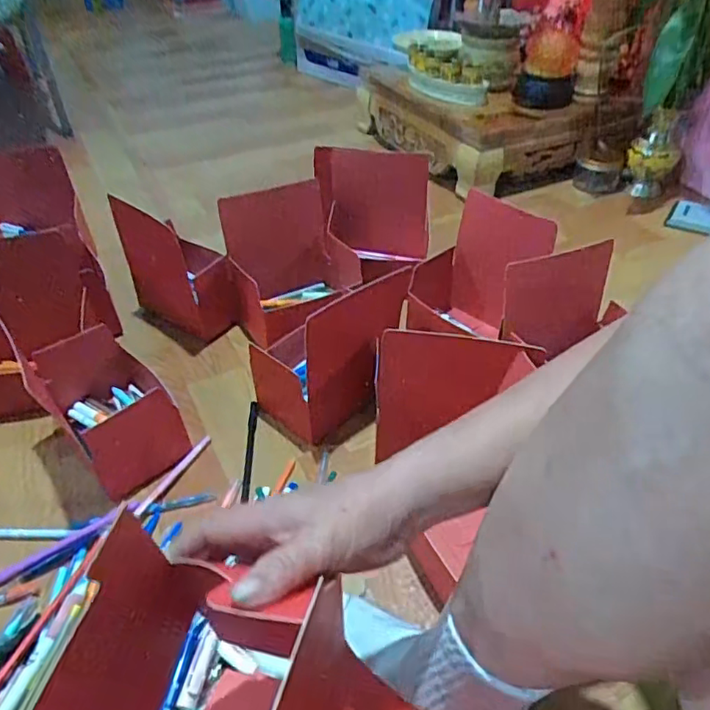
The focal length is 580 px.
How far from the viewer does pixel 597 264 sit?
2.206 ft

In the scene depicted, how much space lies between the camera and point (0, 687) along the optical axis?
48.1 cm

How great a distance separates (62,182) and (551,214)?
0.944 meters

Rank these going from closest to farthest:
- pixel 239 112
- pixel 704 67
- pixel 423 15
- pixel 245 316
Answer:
pixel 245 316 < pixel 704 67 < pixel 239 112 < pixel 423 15

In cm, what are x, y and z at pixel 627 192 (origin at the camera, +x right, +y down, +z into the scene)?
(53.3, -31.7, 113.6)

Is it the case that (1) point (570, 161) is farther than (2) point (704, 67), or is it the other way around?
(1) point (570, 161)

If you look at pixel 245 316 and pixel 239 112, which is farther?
pixel 239 112

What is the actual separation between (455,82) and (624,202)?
433 mm

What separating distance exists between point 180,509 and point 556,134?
979 mm

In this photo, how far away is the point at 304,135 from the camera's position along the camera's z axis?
148.6cm

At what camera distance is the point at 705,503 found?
195 millimetres

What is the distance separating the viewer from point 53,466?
669mm

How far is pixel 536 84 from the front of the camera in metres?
1.166

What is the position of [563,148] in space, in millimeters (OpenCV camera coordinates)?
(410, -406, 1143)

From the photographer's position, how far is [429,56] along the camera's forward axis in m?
1.382

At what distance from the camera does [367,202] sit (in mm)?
1011

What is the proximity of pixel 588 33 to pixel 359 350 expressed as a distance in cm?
79.8

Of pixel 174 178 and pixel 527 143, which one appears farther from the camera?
pixel 174 178

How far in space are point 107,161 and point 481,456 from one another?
4.361 feet

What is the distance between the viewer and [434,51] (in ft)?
4.496

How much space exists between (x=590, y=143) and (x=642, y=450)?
3.621 ft

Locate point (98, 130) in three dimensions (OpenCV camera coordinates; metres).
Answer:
(-0.720, -0.629, 1.626)

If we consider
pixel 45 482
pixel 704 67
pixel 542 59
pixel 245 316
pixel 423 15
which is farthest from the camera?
pixel 423 15
